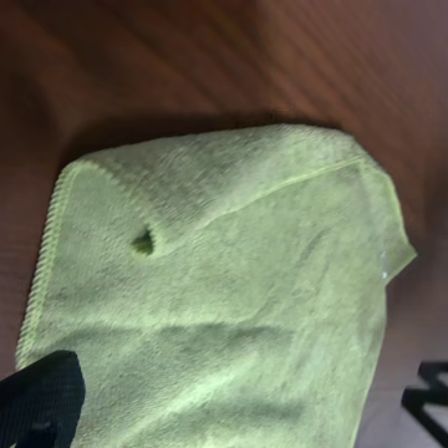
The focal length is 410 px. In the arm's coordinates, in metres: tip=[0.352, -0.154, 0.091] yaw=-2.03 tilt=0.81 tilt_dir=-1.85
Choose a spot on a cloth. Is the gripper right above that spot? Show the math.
Cloth: at (227, 249)
Going straight down, the gripper lands at: (81, 253)
Offset right in the picture ≈ 0.072 m
Offset up in the picture ≈ -0.018 m
Picture right, in the arm's axes = (cos(yaw), sin(yaw)) = (cos(-2.03), sin(-2.03)) = (-0.443, -0.896)
Picture up, in the arm's axes = (-sin(yaw), cos(yaw)) = (0.896, -0.443)
Move = offset right · picture right + offset up · picture up = 0.072 · (-0.443, -0.896) + (-0.018) · (0.896, -0.443) = (-0.048, -0.057) m
Target = tip + move = (0.352, -0.154) + (-0.048, -0.057) = (0.304, -0.211) m
Distance to move = √((-0.048)² + (-0.057)²) = 0.075 m
Lined up (within 0.02 m)? 0.075 ≥ 0.02, so no
